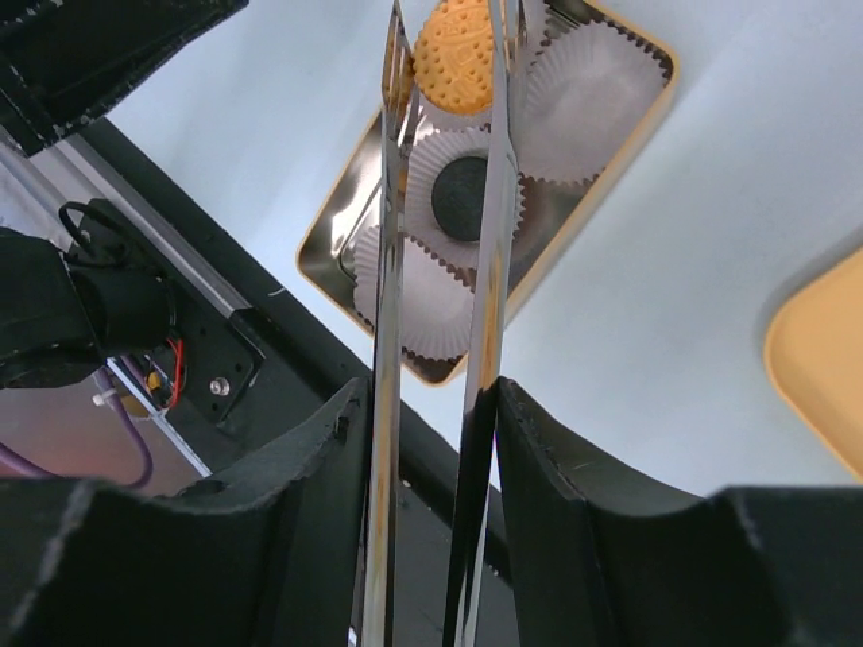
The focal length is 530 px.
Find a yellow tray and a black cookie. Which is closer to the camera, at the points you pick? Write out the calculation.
Yellow tray: pixel (813, 349), depth ≈ 24.6 cm
Black cookie: pixel (460, 185), depth ≈ 29.1 cm
Comparison: 24.6 < 29.1
Closer to the camera: yellow tray
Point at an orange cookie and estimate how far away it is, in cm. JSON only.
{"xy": [453, 46], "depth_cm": 20.7}
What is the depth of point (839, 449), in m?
0.242
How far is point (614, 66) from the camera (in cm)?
25.4
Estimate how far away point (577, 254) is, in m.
0.287
